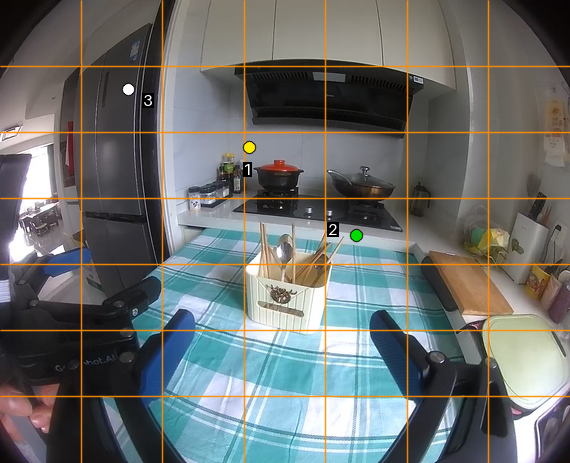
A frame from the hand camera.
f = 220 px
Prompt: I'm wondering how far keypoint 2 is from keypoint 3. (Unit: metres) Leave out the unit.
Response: 1.249

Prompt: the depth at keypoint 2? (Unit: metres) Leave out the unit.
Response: 0.785

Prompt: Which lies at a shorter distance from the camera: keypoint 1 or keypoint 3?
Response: keypoint 3

